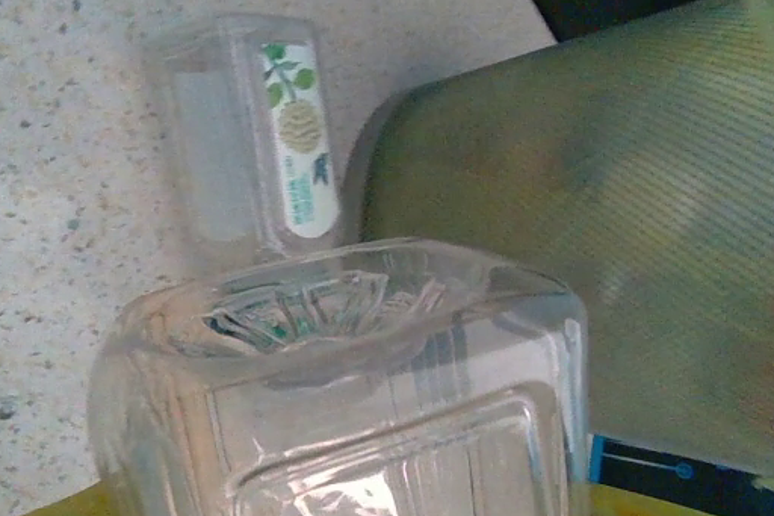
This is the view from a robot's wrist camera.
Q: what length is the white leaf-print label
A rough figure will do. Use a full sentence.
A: Tip to tip, the white leaf-print label measures about 77 mm.
